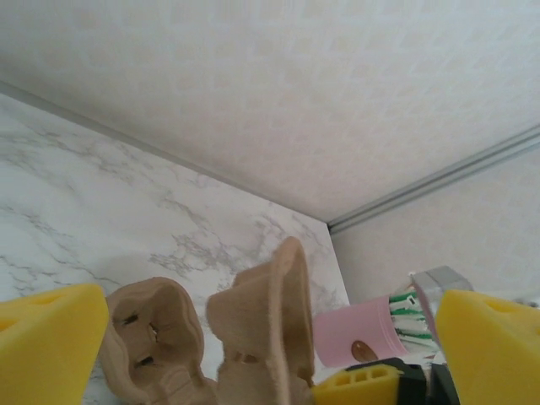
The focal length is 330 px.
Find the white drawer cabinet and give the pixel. The camera can't see the white drawer cabinet from here.
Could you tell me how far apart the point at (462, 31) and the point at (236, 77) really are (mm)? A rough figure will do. About 301mm apart.
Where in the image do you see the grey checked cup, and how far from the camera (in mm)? I can't tell, because I don't see any grey checked cup.
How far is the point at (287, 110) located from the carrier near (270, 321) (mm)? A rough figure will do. Somewhere around 408mm.
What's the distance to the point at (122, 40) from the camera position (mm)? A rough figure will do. The point at (122, 40) sits about 358mm away.
